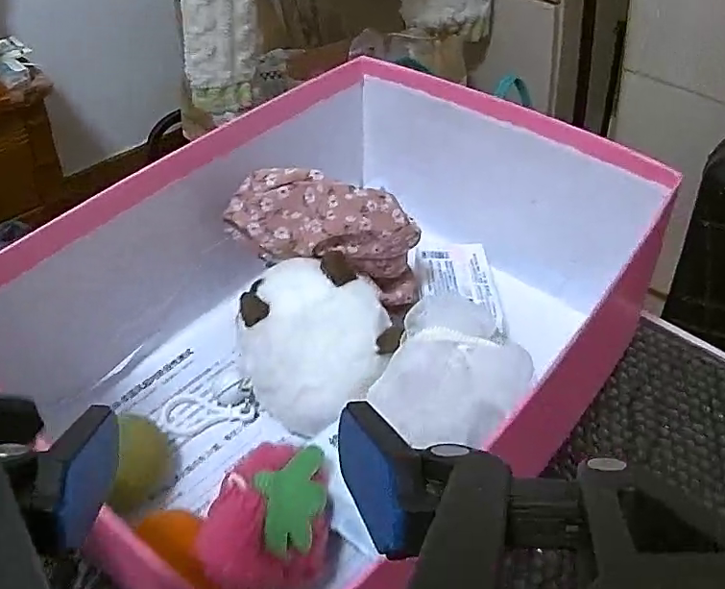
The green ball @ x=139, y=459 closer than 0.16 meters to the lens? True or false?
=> False
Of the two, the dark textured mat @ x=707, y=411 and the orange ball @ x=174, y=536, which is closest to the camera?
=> The orange ball
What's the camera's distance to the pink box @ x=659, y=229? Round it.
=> 32 centimeters
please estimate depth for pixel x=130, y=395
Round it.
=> 36 centimeters
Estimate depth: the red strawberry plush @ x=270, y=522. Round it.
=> 25 centimeters
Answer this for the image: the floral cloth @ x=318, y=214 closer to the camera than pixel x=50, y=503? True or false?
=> False
